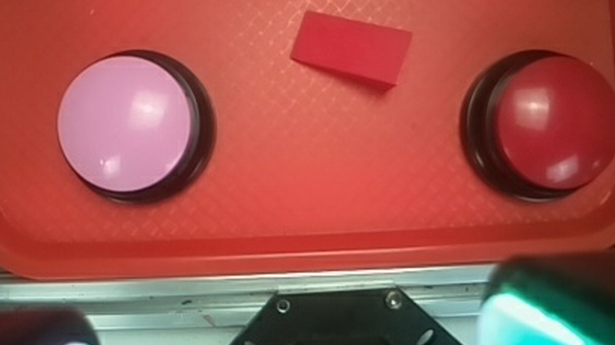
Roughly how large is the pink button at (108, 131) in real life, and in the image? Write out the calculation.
Real size ≈ 7.1 cm
Opposite edges: (64, 154), (186, 93)
Size in pixels = √((186 - 64)² + (154 - 93)²) = 136 px
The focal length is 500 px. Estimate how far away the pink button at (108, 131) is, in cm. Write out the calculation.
Depth = focal length × real size / size in pixels = 500 × 7.1 / 136 = 26.1 cm
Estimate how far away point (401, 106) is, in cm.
29.0
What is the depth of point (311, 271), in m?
0.275
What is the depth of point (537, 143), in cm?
26.0
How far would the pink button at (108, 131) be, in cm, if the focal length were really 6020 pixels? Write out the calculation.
Depth = focal length × real size / size in pixels = 6020 × 7.1 / 136 = 314.3 cm
